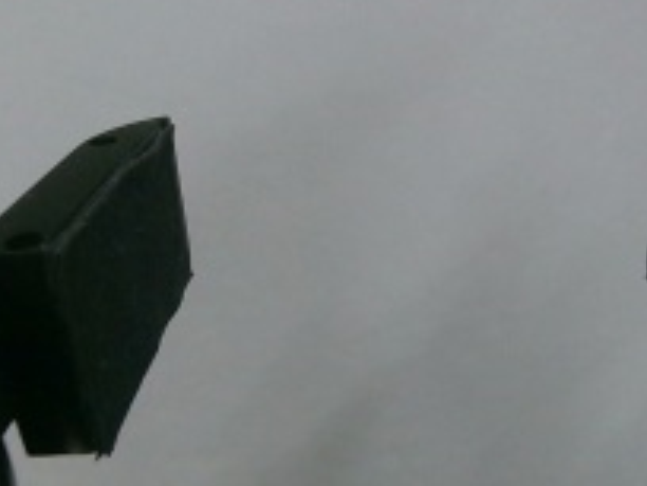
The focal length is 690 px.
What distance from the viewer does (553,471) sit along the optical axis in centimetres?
14.4

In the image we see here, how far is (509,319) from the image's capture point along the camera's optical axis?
161 mm

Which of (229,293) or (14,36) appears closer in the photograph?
(229,293)

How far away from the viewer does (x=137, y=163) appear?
0.10m

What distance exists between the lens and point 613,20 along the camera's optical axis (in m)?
0.20

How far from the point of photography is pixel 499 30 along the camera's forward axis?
0.20 m

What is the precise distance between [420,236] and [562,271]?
0.119ft

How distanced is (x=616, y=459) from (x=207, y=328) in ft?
0.32

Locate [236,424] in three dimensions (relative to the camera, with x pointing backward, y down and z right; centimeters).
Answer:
(-16.0, 4.1, -1.9)

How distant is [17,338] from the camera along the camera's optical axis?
0.258ft

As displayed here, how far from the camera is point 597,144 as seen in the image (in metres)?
0.18

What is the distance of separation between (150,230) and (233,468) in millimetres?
76

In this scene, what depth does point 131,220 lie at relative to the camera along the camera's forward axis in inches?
3.72

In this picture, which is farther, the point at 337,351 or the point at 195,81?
the point at 195,81

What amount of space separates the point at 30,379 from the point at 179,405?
87mm

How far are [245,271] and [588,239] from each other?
0.283 feet

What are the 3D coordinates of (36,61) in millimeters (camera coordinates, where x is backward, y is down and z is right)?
(-220, -56, -88)

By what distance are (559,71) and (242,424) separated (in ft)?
0.42

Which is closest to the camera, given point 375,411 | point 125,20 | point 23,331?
point 23,331

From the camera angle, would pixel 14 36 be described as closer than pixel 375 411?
No

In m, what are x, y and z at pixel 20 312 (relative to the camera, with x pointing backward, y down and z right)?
(-0.077, 0.008, -0.033)

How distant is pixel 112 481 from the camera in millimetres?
159

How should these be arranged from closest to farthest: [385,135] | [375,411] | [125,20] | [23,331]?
[23,331] → [375,411] → [385,135] → [125,20]
